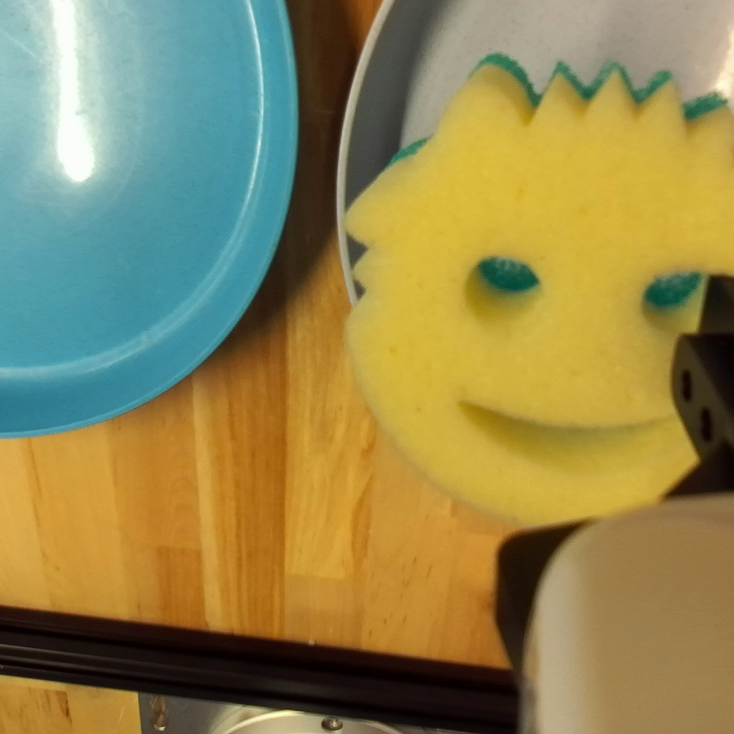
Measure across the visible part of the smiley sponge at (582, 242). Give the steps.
Real span ≈ 9.0 cm
Opposite edges: (430, 477), (678, 95)
Span in the image = sqrt((678 - 430)^2 + (477 - 95)^2) = 455 px
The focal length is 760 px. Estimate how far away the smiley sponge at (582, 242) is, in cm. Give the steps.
Depth = focal length * real span / span in the image = 760 * 9.0 / 455 = 15.0 cm
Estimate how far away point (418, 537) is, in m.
0.31
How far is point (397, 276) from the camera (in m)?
0.15
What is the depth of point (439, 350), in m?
0.15
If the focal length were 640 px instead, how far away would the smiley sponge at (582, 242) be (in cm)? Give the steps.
Depth = focal length * real span / span in the image = 640 * 9.0 / 455 = 12.7 cm
